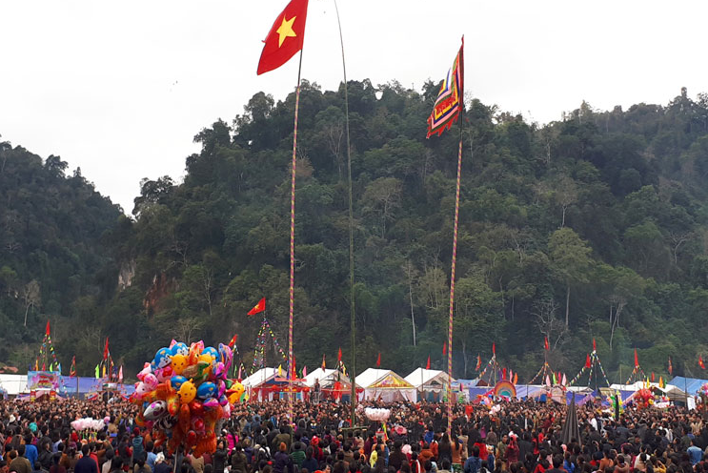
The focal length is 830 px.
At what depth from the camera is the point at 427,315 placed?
6698cm

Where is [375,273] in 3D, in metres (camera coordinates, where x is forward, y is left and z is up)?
(71.07, -1.87, -3.13)

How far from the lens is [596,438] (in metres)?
18.3

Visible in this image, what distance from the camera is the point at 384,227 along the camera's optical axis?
249ft

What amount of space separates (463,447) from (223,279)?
54747 mm

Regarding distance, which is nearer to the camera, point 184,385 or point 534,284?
point 184,385

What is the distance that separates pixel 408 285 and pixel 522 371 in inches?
460

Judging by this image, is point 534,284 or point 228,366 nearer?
point 228,366

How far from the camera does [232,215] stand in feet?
246

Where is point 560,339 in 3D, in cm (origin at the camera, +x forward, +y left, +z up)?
(6527, -1620, -810)

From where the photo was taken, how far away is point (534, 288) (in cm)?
6595

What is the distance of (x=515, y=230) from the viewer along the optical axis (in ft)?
236

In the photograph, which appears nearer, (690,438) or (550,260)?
(690,438)

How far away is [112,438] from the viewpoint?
688 inches

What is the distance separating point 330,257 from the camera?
224ft

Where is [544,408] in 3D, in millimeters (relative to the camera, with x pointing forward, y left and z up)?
(31659, -7228, -6521)

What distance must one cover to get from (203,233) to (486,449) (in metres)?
61.5

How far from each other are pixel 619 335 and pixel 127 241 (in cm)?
4452

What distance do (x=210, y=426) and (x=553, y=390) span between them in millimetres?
28080

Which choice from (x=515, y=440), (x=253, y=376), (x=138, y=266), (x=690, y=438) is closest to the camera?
(x=515, y=440)

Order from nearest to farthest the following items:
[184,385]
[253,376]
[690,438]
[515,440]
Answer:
1. [184,385]
2. [515,440]
3. [690,438]
4. [253,376]

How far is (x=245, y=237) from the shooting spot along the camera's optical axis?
236 feet

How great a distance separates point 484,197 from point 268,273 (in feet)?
69.0
